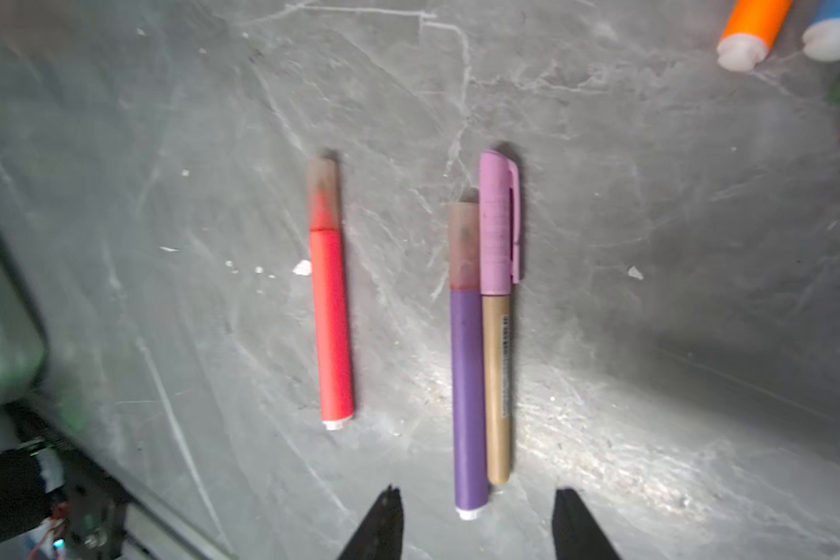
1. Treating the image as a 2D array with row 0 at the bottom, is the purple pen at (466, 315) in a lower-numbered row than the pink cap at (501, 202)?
yes
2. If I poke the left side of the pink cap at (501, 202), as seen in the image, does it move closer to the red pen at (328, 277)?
no
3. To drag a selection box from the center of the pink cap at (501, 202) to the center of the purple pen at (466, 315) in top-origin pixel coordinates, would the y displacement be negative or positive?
positive
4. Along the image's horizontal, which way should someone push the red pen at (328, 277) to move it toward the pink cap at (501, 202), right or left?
right
